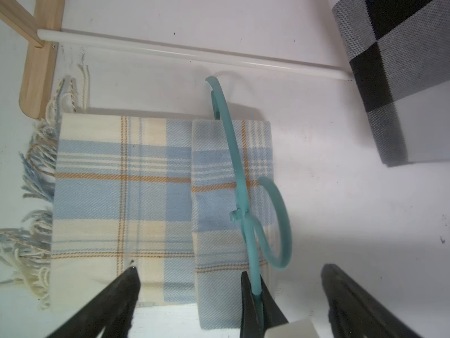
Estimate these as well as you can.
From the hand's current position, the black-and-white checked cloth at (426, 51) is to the right.
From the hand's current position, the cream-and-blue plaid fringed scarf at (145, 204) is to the left.
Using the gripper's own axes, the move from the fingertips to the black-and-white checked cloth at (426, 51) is 19.9 cm to the right, 9.9 cm up and 16.1 cm forward.
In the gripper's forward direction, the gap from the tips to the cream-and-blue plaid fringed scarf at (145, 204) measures 16.0 cm.
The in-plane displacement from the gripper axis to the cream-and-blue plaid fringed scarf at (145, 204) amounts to 12.8 cm to the left and 8.3 cm down.
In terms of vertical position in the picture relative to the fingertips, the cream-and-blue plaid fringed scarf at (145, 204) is further up.
